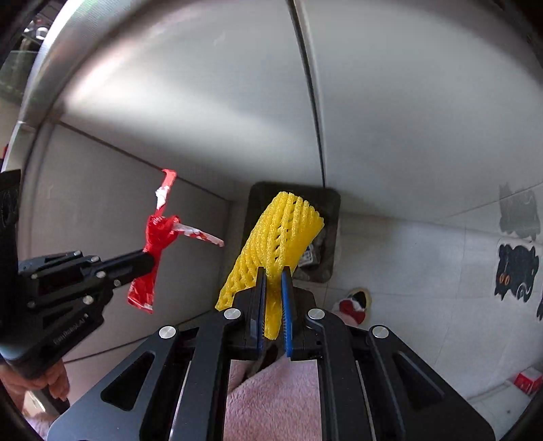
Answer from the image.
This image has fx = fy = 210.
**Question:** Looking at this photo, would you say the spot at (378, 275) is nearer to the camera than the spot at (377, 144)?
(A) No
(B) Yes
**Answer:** A

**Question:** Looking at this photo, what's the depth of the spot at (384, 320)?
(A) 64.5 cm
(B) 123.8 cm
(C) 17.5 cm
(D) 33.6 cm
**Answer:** A

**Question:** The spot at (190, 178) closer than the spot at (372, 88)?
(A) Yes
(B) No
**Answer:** B

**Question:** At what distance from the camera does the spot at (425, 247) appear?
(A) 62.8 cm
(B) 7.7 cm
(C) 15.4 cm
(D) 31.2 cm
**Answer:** A

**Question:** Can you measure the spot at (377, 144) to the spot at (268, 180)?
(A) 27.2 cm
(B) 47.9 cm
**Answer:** A

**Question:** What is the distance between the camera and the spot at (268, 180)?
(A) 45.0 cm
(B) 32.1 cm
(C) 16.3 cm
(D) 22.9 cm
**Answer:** A

